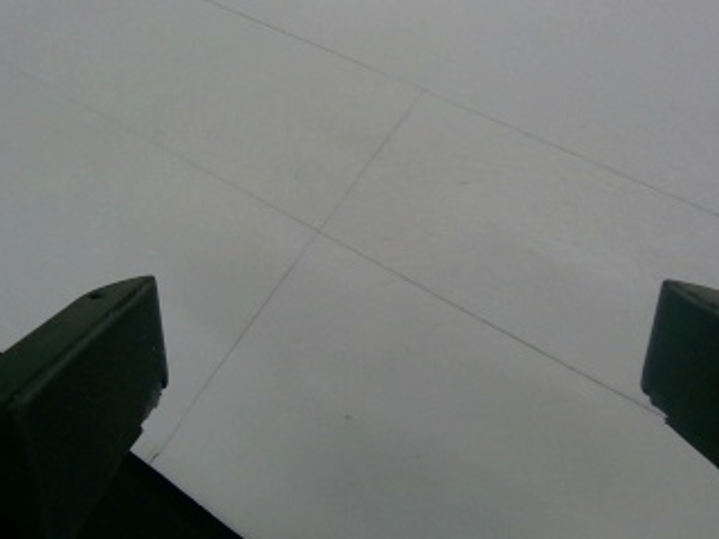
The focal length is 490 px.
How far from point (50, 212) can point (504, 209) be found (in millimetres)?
201

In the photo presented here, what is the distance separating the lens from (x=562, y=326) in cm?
18.8

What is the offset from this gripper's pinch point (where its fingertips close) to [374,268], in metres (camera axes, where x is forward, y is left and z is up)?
(0.088, 0.002, 0.009)

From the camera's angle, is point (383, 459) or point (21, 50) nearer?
point (383, 459)

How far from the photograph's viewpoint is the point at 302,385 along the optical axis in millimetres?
182

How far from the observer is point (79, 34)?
26.3cm

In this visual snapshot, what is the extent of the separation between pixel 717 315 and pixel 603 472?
4.52 inches

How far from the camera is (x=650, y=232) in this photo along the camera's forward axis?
0.203 m

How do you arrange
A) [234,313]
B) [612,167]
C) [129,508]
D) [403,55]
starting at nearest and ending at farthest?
[129,508]
[234,313]
[612,167]
[403,55]

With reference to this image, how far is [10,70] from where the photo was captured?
253 millimetres

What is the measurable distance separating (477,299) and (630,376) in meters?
0.061

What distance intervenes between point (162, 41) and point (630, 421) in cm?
28.1

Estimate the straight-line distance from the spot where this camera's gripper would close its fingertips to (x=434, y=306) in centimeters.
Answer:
8.4

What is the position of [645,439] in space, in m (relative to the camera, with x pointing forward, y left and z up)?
(0.171, -0.100, -0.060)

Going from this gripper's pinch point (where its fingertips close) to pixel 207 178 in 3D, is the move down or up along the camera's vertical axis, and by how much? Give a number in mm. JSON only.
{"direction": "up", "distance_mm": 50}

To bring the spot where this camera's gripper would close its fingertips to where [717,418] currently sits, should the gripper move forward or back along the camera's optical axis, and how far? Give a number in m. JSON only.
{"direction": "back", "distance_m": 0.037}

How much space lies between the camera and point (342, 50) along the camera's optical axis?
0.825 feet

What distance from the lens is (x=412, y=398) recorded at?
0.179m

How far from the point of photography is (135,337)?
0.084 metres

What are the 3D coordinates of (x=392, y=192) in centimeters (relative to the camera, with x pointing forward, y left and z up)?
(21.5, -1.4, 3.4)

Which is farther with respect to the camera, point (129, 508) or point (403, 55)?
point (403, 55)

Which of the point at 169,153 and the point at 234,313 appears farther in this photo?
the point at 169,153

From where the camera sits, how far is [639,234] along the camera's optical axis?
20.3 cm

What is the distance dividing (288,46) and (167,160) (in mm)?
89

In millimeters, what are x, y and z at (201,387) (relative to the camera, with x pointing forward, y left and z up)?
(182, 60, -44)

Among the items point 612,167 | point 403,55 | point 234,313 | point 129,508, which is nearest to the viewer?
point 129,508

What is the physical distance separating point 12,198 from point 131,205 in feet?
0.187
